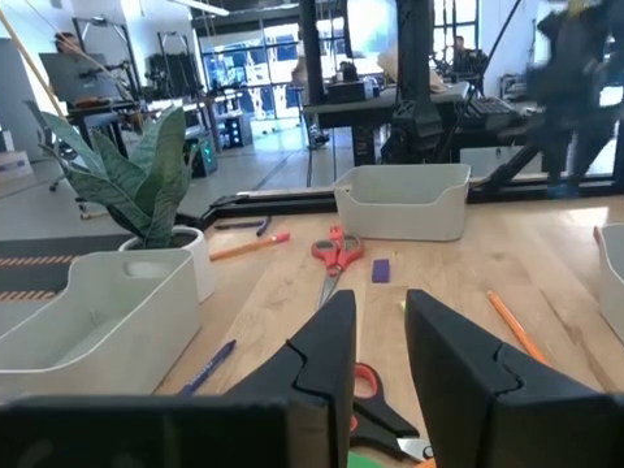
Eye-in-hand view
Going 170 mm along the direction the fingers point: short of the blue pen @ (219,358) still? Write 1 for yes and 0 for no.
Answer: 1
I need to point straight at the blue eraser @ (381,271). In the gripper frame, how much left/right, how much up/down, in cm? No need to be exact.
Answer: right by 4 cm / down by 16 cm
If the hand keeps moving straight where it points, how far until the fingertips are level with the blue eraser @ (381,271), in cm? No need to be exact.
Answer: 38 cm
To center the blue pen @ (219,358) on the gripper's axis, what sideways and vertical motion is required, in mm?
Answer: left by 126 mm / down by 182 mm
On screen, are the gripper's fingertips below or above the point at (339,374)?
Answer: above
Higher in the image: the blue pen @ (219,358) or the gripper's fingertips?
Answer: the gripper's fingertips
